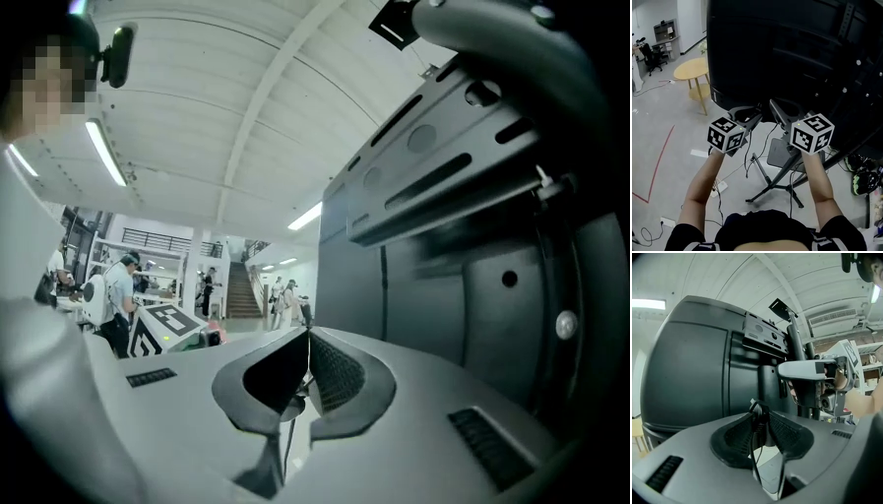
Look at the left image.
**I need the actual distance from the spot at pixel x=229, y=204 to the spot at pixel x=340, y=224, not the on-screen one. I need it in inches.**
109.5

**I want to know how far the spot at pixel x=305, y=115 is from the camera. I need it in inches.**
46.0

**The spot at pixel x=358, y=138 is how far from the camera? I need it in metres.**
1.424

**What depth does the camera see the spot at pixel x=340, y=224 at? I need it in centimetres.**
39.9

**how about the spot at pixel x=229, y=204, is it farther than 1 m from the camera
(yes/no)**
Yes.

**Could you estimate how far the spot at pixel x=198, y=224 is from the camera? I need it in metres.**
2.876

